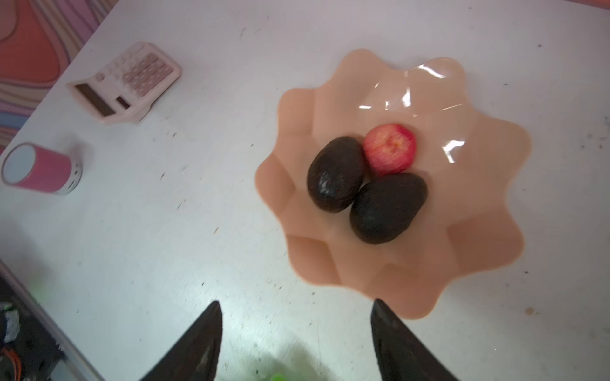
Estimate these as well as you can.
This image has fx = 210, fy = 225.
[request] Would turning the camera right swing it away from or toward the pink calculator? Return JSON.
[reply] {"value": "away from"}
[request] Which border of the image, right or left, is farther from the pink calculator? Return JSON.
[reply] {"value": "right"}
